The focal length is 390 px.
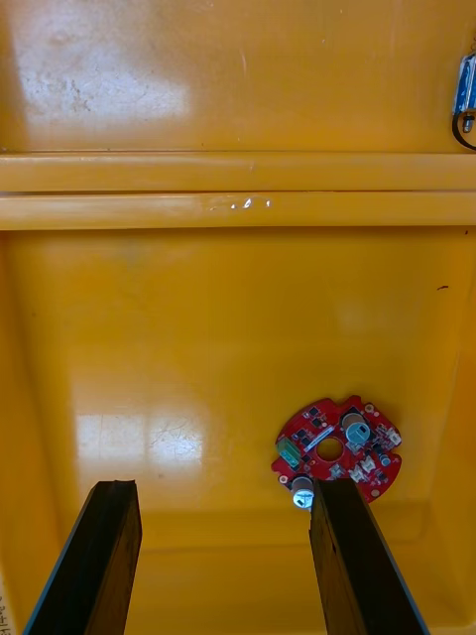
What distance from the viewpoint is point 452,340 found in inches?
10.57

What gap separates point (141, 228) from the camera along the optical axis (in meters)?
0.178

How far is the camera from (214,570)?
0.308 m

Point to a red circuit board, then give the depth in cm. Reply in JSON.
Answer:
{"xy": [337, 462], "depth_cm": 28.6}

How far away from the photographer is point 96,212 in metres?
0.174

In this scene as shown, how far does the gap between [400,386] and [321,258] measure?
4.44 inches

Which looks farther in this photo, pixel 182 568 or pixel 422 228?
pixel 182 568

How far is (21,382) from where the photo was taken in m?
0.260

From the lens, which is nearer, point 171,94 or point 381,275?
point 171,94

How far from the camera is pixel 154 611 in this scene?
28.1 centimetres

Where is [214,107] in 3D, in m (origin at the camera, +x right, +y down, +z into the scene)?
(-0.008, -0.113, 0.219)

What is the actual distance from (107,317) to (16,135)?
11.8cm

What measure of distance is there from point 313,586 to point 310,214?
28.7cm

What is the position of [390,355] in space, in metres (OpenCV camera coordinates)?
(0.112, 0.033, 0.270)

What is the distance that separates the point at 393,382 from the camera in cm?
27.7

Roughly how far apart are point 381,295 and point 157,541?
0.863ft

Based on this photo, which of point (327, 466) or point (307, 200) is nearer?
point (307, 200)

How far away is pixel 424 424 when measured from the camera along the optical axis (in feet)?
0.948
